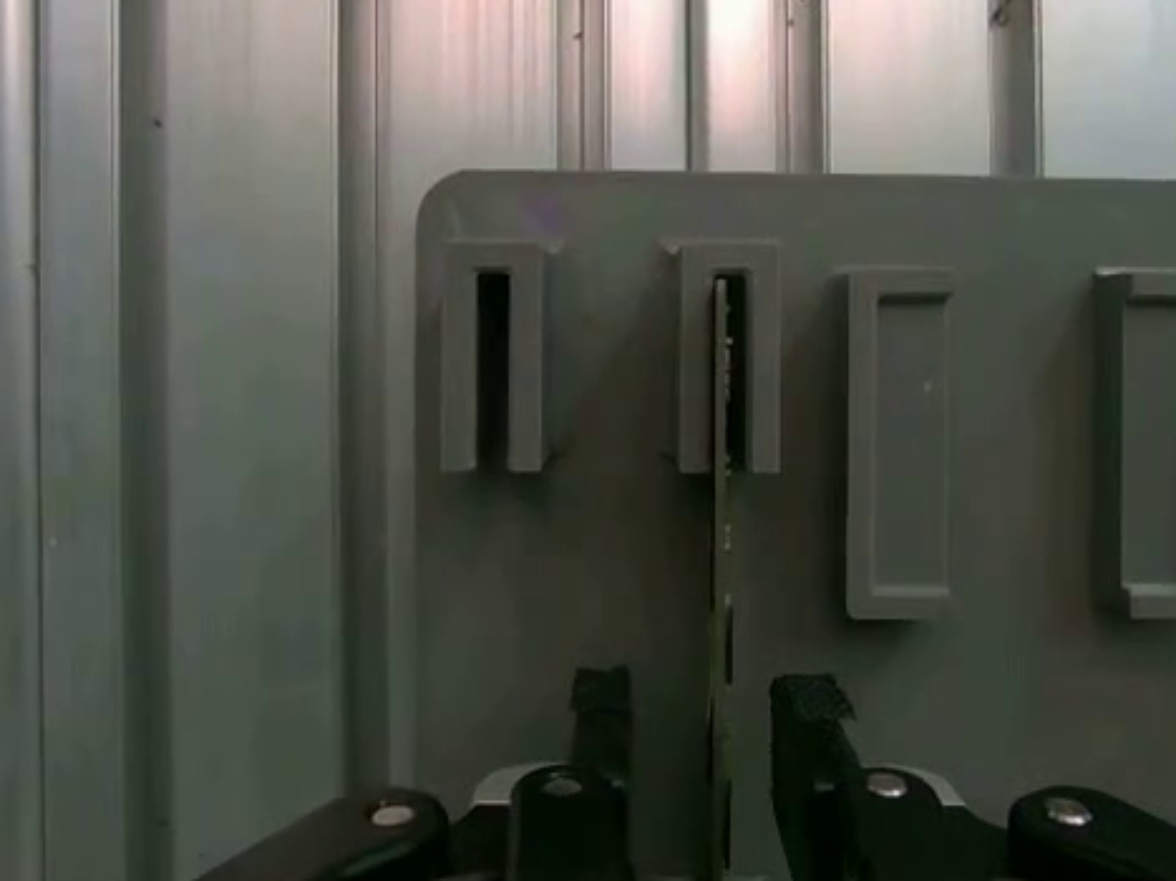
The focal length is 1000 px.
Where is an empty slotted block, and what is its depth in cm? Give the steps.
Position in the image: (489, 361)
Endpoints: (494, 242), (494, 461)
Apparent span = 461 - 242 = 219 px
Physical span ~ 3.4 cm
Depth = focal length * physical span / apparent span = 1000 * 3.4 / 219 = 15.5 cm
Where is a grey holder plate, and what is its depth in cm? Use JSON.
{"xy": [1021, 718], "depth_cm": 17.5}
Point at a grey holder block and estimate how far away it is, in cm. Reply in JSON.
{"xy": [759, 356], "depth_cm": 15.4}
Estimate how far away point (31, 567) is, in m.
0.18
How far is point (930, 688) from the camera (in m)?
0.17
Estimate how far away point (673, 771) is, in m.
0.17
